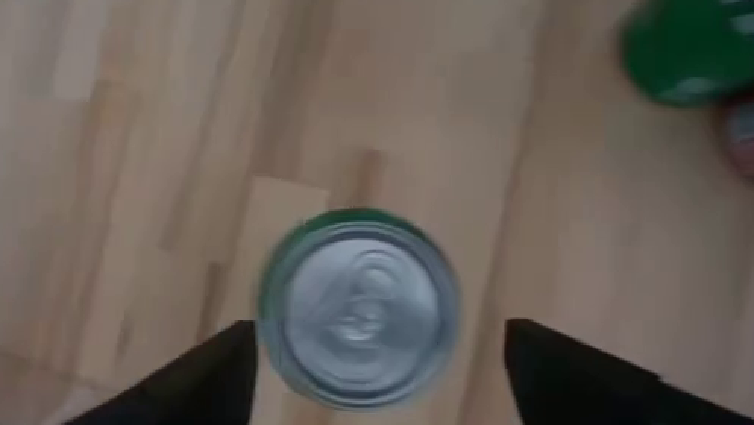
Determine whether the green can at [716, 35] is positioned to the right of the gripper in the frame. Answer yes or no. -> Yes.
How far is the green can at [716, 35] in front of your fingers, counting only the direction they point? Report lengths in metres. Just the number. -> 0.13
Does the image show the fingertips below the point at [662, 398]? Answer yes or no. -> No.
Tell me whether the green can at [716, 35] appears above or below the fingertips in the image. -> Above.
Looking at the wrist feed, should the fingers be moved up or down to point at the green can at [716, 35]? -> up
